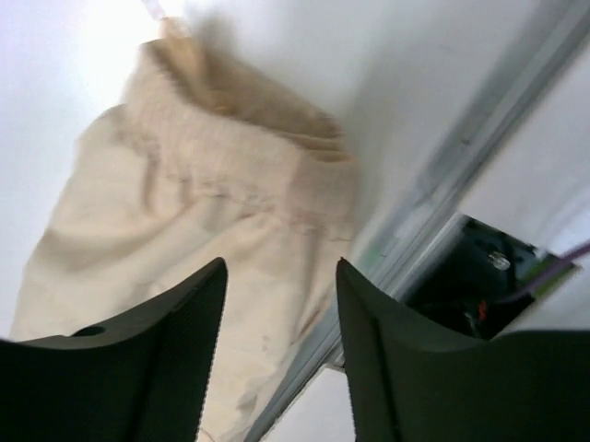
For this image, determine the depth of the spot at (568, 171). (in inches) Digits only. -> 9.6
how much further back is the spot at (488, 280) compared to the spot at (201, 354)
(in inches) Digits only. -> 7.5
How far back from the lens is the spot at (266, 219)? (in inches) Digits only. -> 8.3
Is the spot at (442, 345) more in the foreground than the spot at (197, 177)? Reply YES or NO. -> YES.
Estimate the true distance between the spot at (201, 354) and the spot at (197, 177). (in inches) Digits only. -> 4.5
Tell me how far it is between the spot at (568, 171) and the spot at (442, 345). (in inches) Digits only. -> 9.7
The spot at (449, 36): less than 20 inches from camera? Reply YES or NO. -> YES.
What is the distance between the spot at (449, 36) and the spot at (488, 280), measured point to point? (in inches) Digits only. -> 7.7
